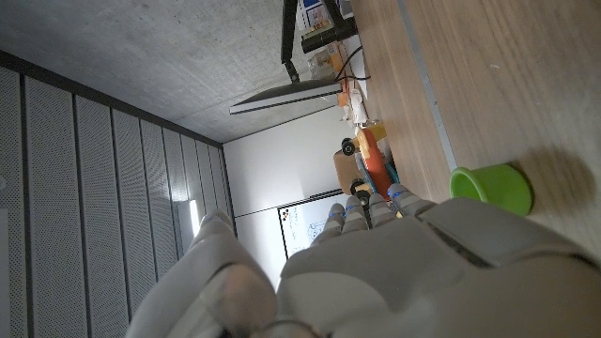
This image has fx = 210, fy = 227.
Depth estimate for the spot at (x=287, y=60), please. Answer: The camera is 87.1 centimetres from the spot at (x=287, y=60).
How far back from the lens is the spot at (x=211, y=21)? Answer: Somewhere near 111.3 centimetres.
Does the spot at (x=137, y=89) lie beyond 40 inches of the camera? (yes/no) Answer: Yes.
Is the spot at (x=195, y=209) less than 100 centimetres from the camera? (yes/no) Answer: No.
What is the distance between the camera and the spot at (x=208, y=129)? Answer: The camera is 223.4 centimetres from the spot at (x=208, y=129).
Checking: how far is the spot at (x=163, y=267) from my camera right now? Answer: About 156.3 centimetres.
